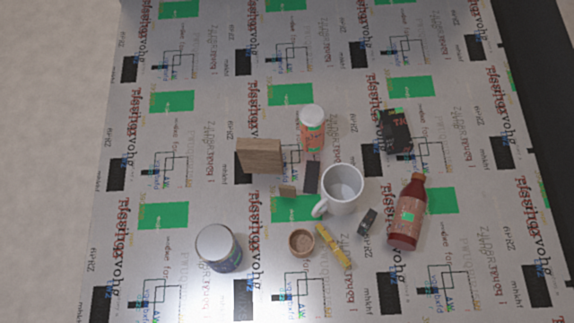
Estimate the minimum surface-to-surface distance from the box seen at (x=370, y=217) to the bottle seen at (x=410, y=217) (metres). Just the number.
0.032

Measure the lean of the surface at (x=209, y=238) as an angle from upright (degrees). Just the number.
90

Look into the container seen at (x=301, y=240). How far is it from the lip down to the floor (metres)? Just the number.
0.037

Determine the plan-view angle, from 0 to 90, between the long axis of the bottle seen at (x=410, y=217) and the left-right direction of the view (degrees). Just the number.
70

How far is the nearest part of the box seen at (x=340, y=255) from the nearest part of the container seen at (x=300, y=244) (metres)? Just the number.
0.015

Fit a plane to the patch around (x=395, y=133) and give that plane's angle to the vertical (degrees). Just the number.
90

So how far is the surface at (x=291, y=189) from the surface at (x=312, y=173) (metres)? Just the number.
0.074

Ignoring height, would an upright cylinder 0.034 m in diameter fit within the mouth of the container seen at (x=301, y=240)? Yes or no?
yes

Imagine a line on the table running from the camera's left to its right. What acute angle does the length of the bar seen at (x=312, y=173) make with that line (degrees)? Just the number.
83

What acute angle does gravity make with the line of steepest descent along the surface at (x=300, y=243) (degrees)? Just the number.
90

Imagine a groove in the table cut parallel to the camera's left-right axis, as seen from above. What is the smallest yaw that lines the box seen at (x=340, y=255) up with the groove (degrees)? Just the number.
55

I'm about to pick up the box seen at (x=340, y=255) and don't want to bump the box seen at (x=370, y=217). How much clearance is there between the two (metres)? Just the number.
0.055

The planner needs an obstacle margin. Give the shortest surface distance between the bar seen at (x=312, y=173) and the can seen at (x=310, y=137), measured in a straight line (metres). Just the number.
0.021

